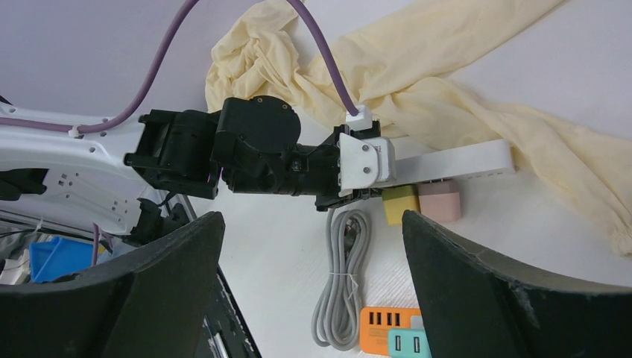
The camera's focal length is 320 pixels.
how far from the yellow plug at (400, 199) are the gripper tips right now 26.1 cm
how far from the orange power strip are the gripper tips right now 26.0 cm
